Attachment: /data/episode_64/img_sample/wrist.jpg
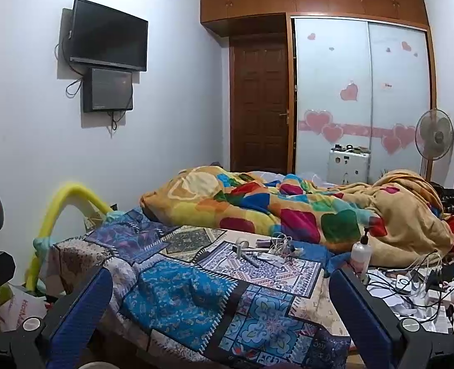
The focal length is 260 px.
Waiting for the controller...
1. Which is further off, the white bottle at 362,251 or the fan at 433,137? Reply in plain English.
That's the fan.
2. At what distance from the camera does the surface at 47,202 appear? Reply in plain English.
1.20 m.
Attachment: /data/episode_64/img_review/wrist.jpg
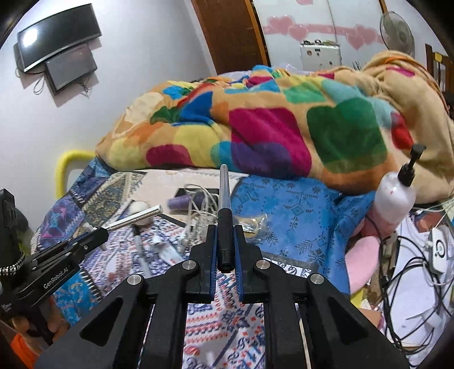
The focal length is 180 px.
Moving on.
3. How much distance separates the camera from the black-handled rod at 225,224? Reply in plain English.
0.12 m from the camera.
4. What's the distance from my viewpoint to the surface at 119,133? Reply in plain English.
The surface at 119,133 sits about 0.56 m away.
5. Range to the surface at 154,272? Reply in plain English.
It's about 0.20 m away.
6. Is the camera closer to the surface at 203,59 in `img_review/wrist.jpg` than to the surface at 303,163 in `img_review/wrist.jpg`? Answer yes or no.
no
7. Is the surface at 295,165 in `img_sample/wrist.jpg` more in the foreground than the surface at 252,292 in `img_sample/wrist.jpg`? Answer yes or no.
no
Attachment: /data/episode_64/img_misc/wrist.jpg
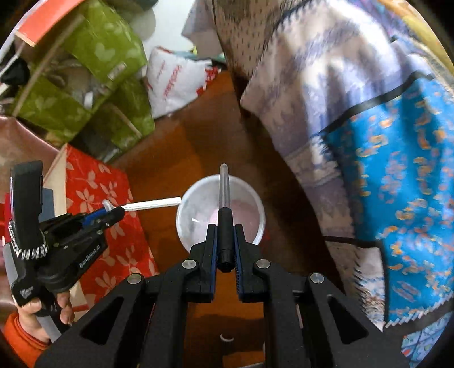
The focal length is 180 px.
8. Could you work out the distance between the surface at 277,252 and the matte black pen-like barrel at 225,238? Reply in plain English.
~0.43 m
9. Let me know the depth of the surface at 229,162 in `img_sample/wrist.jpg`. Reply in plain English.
Approximately 3.55 m.
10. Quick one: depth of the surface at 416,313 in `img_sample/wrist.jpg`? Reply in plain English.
About 0.51 m from the camera.
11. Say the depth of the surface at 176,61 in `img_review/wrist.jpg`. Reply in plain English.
About 1.69 m from the camera.
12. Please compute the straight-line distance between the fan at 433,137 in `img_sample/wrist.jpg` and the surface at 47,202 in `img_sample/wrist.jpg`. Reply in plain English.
About 2.75 m.
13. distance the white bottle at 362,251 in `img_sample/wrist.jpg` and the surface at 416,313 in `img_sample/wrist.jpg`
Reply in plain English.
It's about 0.28 m.
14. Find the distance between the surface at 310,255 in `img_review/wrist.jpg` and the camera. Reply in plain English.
I'd say 0.16 m.
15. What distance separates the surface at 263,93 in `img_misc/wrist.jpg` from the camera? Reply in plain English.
About 0.18 m from the camera.
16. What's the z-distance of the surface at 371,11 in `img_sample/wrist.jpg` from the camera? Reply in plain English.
Roughly 1.86 m from the viewpoint.
